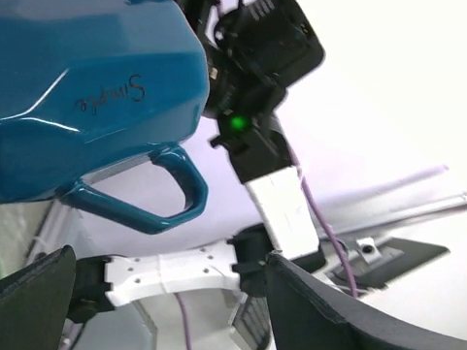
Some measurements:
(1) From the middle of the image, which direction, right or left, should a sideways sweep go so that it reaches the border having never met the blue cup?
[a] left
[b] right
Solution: [b] right
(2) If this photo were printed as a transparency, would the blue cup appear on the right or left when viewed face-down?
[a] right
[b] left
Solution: [a] right
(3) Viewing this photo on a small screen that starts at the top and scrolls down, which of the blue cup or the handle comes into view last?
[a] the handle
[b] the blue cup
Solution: [a] the handle
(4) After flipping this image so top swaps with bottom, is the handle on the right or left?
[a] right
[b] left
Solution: [b] left
